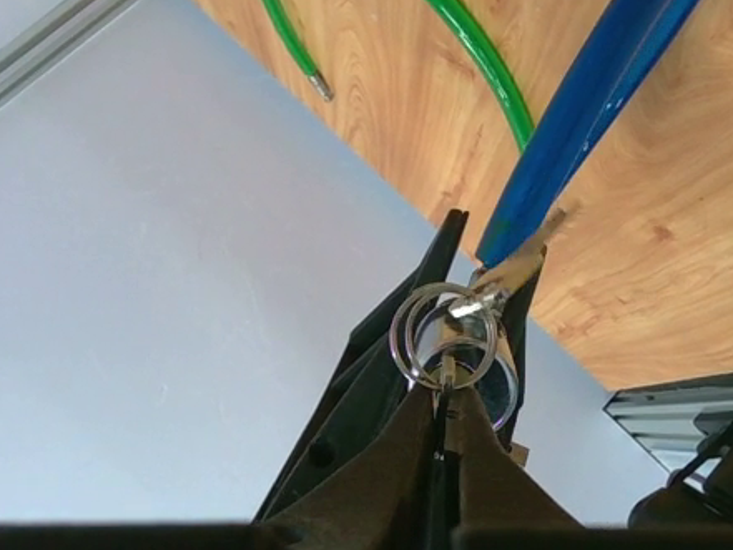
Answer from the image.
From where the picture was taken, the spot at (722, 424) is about 0.538 m away.
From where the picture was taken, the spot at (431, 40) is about 0.466 m away.
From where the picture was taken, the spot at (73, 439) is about 0.773 m away.
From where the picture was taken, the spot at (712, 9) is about 0.265 m away.
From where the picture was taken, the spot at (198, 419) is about 0.776 m away.
